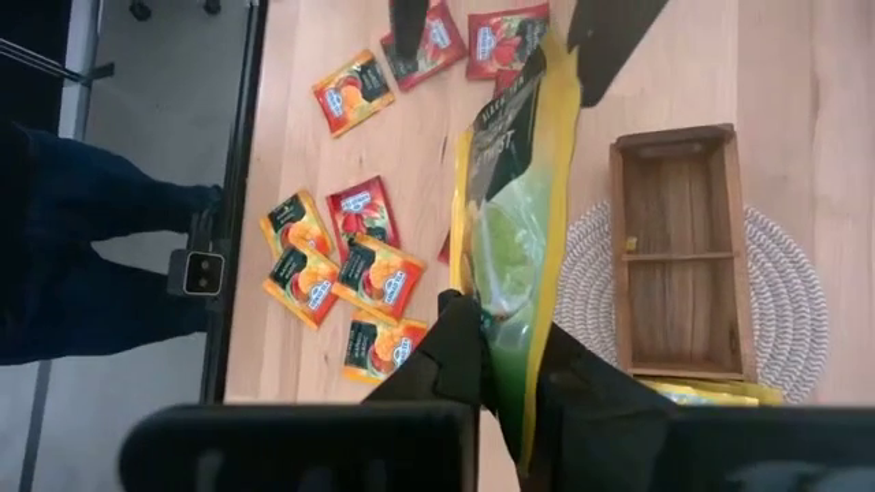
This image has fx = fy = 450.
If the goal is to get the wooden tray at (678, 246) nearer the photo's vertical midline, should I tap its right or left side? -> Right.
Of the right or left border of the picture, which does the wooden tray at (678, 246) sit nearer to? -> Right.
